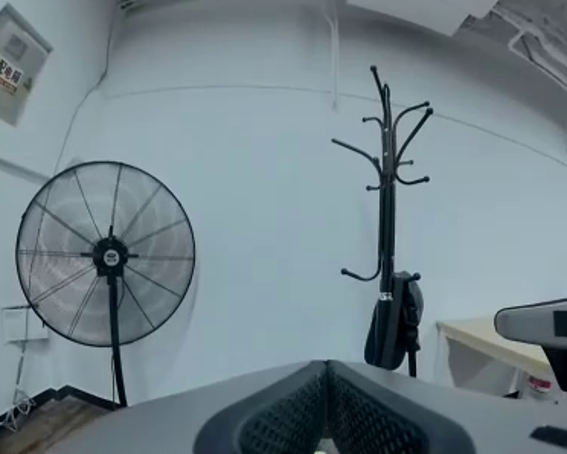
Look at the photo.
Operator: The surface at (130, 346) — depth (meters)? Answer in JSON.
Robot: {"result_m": 1.23}
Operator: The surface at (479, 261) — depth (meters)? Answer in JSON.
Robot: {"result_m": 1.23}
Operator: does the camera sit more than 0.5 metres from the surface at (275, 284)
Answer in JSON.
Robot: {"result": true}
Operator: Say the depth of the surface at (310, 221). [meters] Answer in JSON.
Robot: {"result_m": 1.31}
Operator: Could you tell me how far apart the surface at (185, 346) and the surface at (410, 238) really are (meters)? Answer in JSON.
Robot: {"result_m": 1.49}
